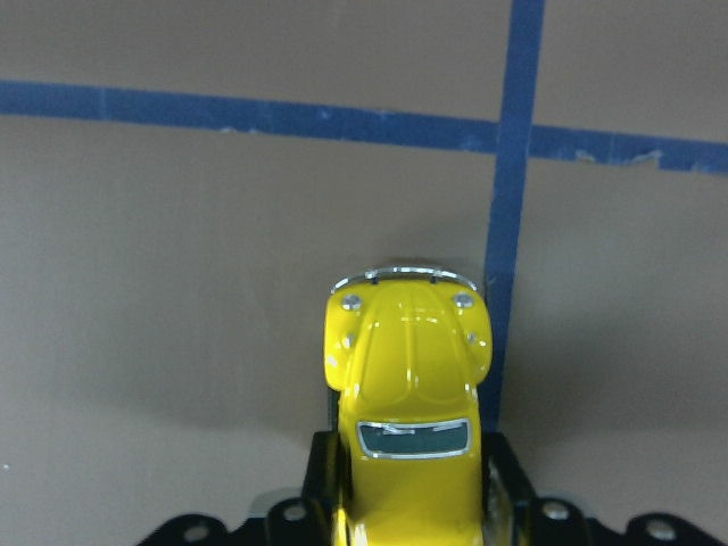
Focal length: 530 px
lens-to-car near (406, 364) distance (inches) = 5.4
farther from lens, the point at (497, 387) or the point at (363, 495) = point at (497, 387)
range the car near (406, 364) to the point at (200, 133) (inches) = 3.6
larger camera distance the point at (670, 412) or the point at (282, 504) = point at (670, 412)
